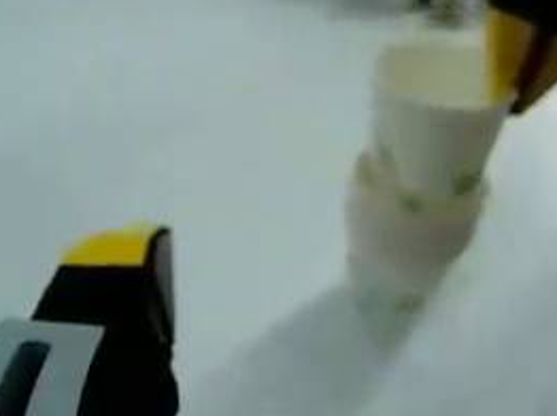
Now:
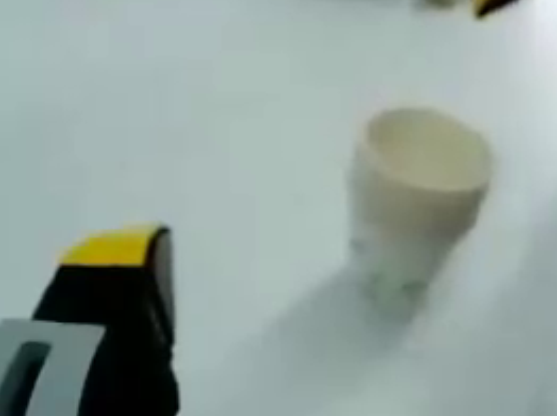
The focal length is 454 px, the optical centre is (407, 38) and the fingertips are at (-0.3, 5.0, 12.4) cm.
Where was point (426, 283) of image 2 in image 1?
[424, 295]
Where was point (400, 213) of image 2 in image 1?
[400, 222]
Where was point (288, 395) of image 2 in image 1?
[285, 402]
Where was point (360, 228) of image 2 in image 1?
[359, 242]
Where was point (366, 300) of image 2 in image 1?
[364, 314]
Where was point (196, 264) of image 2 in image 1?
[197, 272]
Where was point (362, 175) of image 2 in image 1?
[363, 188]
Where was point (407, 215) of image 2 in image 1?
[407, 224]
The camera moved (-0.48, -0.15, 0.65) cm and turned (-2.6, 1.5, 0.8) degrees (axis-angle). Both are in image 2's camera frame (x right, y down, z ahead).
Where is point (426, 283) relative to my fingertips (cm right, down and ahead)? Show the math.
In image 1: (424, 295)
Lens distortion: too large to triangulate
Depth ≈ 23.6 cm
Right of the camera ≈ 1.1 cm
Down from the camera ≈ 14.2 cm
From the fingertips = (right, down, depth) − fingertips = (1.1, 14.2, 23.6) − (-0.3, 5.0, 12.4) = (1.4, 9.2, 11.2) cm
Between the fingers? no
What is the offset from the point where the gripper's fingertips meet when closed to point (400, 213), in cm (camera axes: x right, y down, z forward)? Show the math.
In image 1: (400, 222)
Lens distortion: too large to triangulate
Depth ≈ 20.2 cm
Right of the camera ≈ -0.4 cm
Down from the camera ≈ 8.2 cm
From the fingertips = (right, down, depth) − fingertips = (-0.4, 8.2, 20.2) − (-0.3, 5.0, 12.4) = (-0.1, 3.2, 7.8) cm
Between the fingers? no
